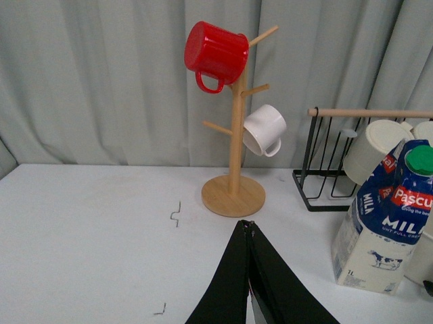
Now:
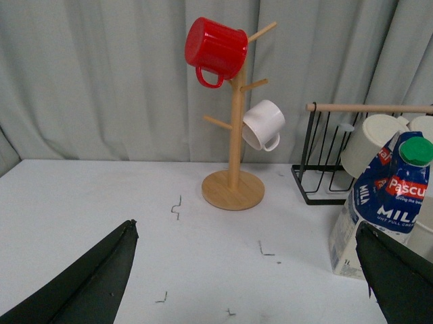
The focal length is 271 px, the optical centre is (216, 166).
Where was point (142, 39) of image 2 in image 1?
[141, 43]
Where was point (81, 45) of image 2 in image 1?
[79, 49]
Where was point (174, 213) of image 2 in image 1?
[173, 220]
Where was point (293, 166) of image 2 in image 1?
[295, 171]
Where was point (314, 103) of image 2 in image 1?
[316, 108]
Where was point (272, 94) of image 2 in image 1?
[274, 99]
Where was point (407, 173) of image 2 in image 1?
[414, 183]
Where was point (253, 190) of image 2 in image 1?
[253, 196]
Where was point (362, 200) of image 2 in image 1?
[367, 209]
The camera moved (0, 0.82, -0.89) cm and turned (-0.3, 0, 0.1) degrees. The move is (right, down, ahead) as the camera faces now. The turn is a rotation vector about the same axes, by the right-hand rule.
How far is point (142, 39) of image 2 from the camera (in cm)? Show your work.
Same point in image 1: (141, 43)
Lens distortion: small
Without the rotation = (141, 43) rotated by (0.3, 0, -0.1) degrees = (141, 41)
Disparity in y = 41 - 39 = 2 px, too small to triangulate
Depth ≈ 46.9 cm
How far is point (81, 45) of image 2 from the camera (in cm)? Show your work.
Same point in image 1: (79, 49)
Lens distortion: small
Without the rotation = (79, 49) rotated by (0.3, 0, -0.1) degrees = (78, 48)
Disparity in x = 78 - 81 = -3 px, too small to triangulate
Depth ≈ 47.7 cm
